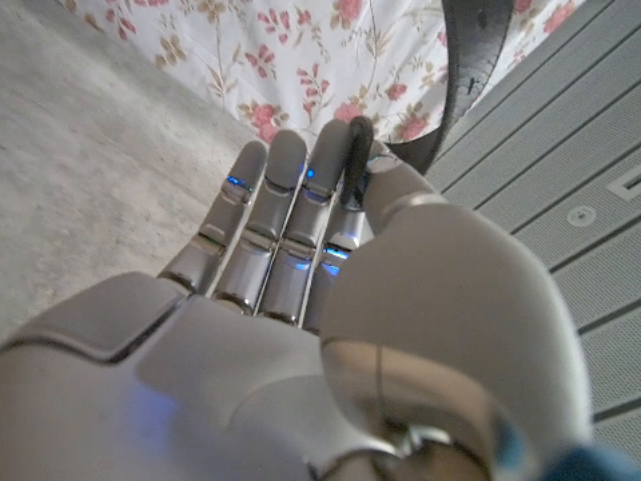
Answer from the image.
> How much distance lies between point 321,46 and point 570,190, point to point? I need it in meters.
Straight line: 1.151m.
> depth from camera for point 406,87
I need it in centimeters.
Estimated at 72.9cm.
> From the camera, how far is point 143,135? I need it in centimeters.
Maybe 56.1cm.
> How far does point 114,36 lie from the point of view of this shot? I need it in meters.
Roughly 0.535m from the viewpoint.
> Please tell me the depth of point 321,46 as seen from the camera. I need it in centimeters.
Around 63.9cm.
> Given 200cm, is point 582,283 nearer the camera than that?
Yes.
